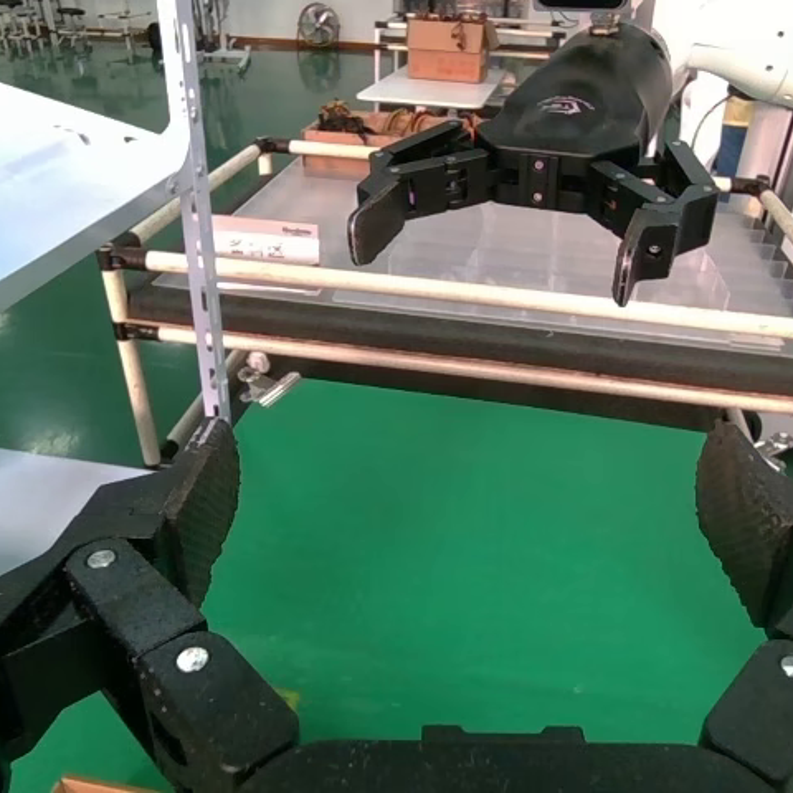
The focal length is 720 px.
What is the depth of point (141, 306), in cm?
105.6
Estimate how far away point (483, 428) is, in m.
0.792
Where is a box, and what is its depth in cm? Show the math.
Location: (448, 42)
Edge pixels: (408, 49), (489, 51)
Apparent size = sqrt((489 - 408)^2 + (51 - 49)^2) = 81 px
Actual size: about 34.0 cm
Distance = focal length * actual size / apparent size = 720 * 34.0 / 81 = 302.2 cm
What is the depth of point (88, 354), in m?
2.539
